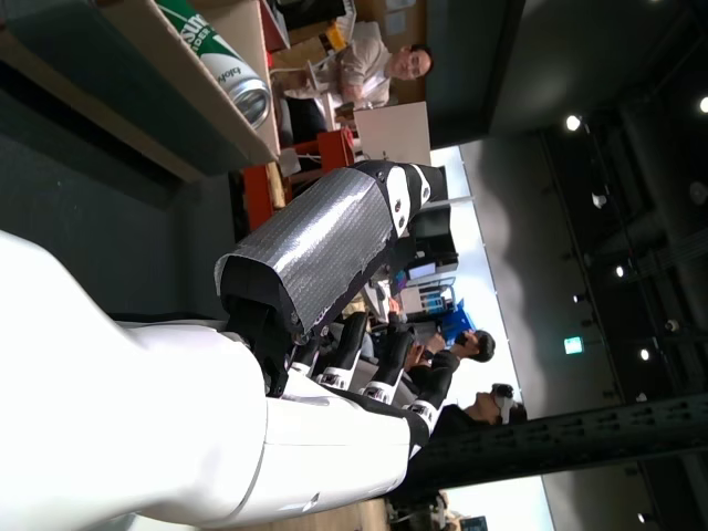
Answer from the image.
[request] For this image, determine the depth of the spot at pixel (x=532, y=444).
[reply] Roughly 37 cm
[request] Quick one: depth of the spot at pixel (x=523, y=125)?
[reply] Roughly 573 cm
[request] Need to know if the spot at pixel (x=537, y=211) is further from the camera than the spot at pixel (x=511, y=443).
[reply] Yes
